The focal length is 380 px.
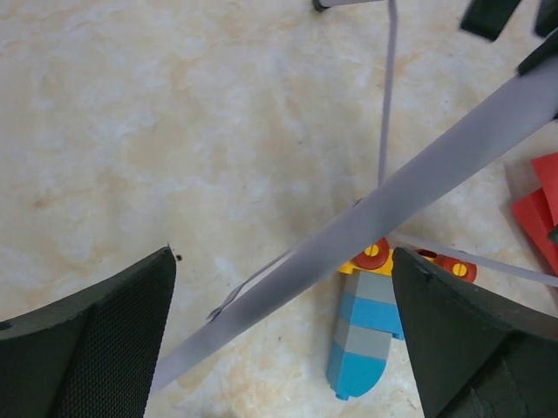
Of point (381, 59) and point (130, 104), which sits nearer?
point (130, 104)

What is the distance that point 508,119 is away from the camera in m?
0.086

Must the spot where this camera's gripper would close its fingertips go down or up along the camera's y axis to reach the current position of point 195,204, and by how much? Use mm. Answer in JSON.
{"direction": "up", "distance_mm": 23}

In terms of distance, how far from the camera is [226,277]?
29.5cm

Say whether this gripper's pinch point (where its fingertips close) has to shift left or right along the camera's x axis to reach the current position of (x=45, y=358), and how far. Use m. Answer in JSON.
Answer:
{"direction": "left", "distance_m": 0.044}

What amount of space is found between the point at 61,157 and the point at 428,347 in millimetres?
302

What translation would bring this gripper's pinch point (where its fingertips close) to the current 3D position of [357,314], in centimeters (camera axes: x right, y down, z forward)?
(5.3, 5.4, 11.1)

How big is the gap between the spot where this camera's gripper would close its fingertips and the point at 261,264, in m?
0.154

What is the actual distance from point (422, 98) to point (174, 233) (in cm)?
26.0

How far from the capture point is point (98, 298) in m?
0.093

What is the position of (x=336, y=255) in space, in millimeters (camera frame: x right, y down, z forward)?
(19, 15, 124)

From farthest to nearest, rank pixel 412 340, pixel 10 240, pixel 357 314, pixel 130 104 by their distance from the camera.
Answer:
pixel 130 104, pixel 10 240, pixel 357 314, pixel 412 340

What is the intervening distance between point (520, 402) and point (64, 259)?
298 mm

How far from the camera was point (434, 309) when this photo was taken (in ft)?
0.349

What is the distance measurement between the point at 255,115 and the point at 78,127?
147 mm

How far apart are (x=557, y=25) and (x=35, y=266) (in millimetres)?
324

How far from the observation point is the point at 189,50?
13.37 inches

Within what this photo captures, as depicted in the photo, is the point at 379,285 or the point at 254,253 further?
the point at 254,253

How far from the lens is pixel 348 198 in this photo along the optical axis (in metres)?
0.323

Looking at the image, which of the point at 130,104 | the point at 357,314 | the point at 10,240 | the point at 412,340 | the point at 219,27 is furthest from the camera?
the point at 219,27

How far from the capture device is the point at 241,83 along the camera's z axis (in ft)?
1.110

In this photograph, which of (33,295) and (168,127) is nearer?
(33,295)

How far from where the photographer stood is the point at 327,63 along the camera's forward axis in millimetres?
355

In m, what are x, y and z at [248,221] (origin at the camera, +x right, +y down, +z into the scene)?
(-0.025, 0.010, 0.308)

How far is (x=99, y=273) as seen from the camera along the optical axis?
28.4 centimetres

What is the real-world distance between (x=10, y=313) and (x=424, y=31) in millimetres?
439

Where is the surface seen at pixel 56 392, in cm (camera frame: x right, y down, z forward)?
(-4.3, 3.5, 7.2)
